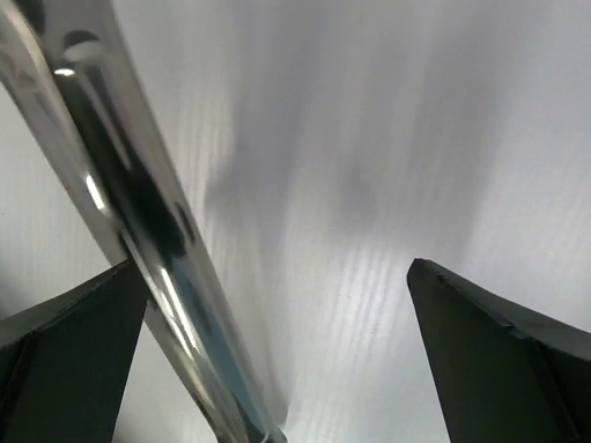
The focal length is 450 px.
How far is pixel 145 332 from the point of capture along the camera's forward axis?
0.671 feet

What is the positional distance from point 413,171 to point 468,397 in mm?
86

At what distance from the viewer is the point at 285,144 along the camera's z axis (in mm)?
170

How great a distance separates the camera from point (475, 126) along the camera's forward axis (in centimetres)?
16.1

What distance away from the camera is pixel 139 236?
0.470 feet

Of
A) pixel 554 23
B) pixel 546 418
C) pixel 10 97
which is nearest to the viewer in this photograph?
pixel 546 418

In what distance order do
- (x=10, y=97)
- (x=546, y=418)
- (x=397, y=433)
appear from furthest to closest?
(x=397, y=433)
(x=10, y=97)
(x=546, y=418)

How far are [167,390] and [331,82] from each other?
0.160 metres

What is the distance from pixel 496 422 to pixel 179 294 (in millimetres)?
103

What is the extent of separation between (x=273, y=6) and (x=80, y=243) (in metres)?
0.126

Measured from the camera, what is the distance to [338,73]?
0.525 feet

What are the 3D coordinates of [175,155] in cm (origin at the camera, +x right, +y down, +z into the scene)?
(-4.7, -2.6, 17.6)

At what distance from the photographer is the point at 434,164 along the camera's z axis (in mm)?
167

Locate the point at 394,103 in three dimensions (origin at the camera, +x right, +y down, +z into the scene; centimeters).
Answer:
(3.6, -4.2, 16.1)

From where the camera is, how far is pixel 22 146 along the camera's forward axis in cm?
18.2

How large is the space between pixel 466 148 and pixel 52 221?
17.1cm

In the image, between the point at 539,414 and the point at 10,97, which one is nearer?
the point at 539,414

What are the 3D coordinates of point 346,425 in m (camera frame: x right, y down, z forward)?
(0.024, 0.095, 0.210)

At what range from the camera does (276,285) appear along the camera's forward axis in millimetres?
190

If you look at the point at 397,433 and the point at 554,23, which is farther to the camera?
the point at 397,433

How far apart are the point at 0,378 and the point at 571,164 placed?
17.9cm

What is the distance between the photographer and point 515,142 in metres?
0.161

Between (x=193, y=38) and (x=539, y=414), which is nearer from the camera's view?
(x=539, y=414)
